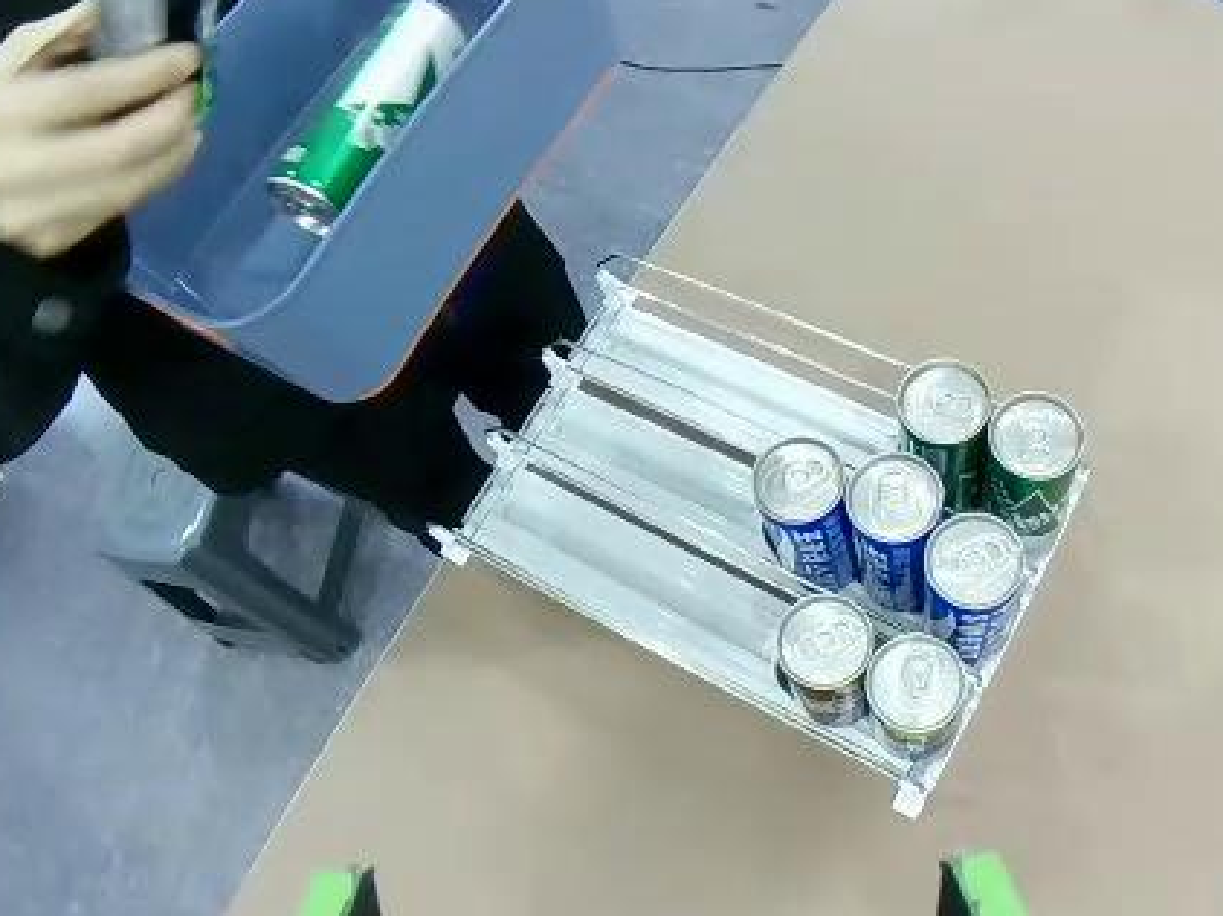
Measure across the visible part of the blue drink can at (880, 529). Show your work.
True size ≈ 3.9 cm
Opposite edges: (854, 525), (928, 537)
Apparent size = √((928 - 854)² + (537 - 525)²) = 75 px
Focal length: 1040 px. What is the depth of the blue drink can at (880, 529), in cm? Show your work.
Depth = focal length · true size / apparent size = 1040 · 3.9 / 75 = 54.1 cm
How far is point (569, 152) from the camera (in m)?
2.05
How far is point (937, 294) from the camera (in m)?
0.72
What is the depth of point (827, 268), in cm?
74.9
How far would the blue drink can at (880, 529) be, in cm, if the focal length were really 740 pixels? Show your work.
Depth = focal length · true size / apparent size = 740 · 3.9 / 75 = 38.5 cm
